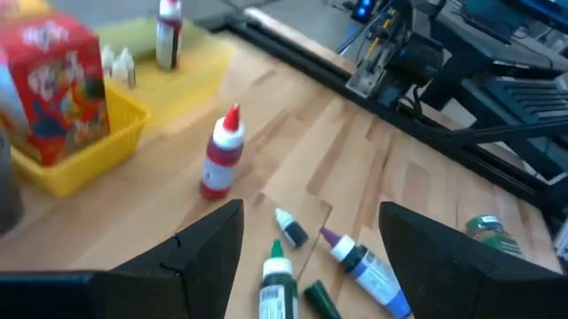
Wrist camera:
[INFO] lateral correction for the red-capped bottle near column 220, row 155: Left.
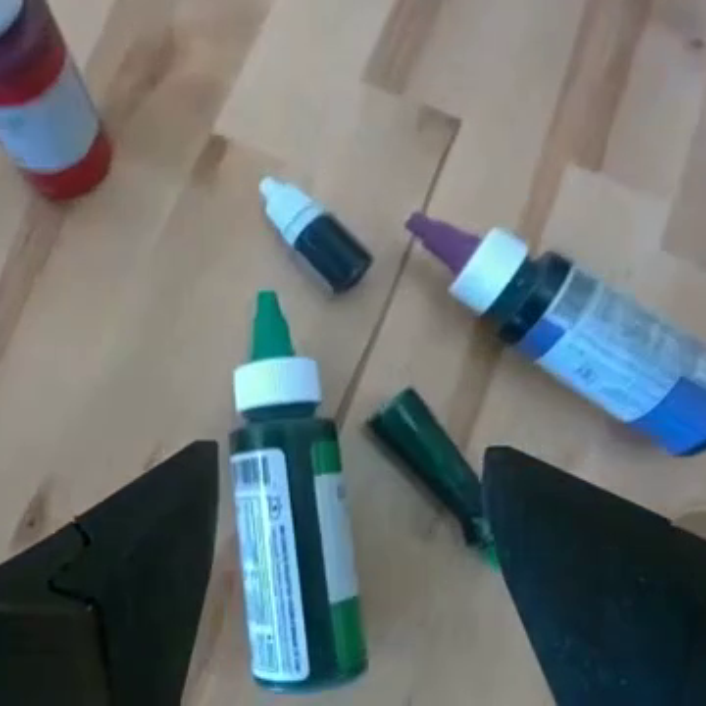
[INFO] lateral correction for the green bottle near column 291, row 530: Left.
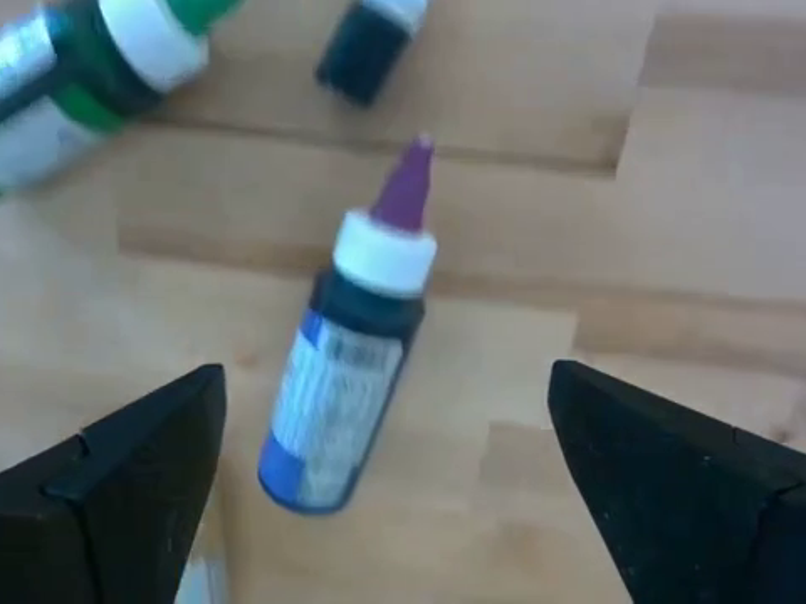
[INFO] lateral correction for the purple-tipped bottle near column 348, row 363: Left.
